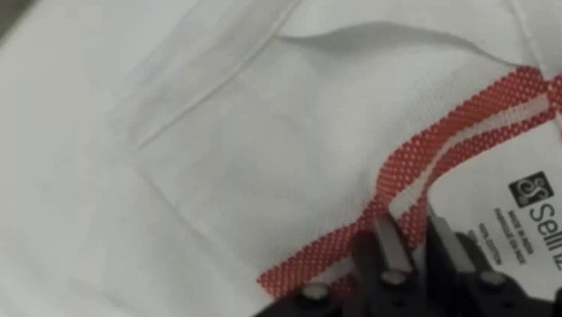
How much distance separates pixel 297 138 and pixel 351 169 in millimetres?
21

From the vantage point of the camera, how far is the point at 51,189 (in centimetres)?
20.3

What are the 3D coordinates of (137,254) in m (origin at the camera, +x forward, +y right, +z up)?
(0.199, -0.051, -0.035)

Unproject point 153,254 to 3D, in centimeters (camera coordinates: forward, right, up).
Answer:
(19.8, -4.5, -3.4)

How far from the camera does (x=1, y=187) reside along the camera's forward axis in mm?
207

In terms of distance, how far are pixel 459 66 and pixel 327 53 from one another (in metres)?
0.042

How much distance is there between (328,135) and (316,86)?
16 mm

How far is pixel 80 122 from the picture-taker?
0.198 metres

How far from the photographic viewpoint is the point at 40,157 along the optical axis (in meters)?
0.203

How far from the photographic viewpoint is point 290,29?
0.180m

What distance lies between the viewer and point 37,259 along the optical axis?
0.680ft

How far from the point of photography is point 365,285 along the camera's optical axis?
13.1cm

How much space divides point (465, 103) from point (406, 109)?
18 millimetres

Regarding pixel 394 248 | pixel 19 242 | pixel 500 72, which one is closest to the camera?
pixel 394 248

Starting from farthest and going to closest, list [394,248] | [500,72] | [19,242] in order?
[19,242] → [500,72] → [394,248]

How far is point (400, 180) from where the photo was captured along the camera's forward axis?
0.174 m

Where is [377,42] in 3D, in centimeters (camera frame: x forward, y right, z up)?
(17.8, 3.1, 3.7)

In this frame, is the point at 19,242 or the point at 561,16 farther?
the point at 19,242

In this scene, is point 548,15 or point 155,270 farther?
point 155,270

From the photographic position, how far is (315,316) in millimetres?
109

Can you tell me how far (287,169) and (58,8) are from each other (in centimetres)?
9.6

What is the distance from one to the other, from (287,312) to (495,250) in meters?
0.094
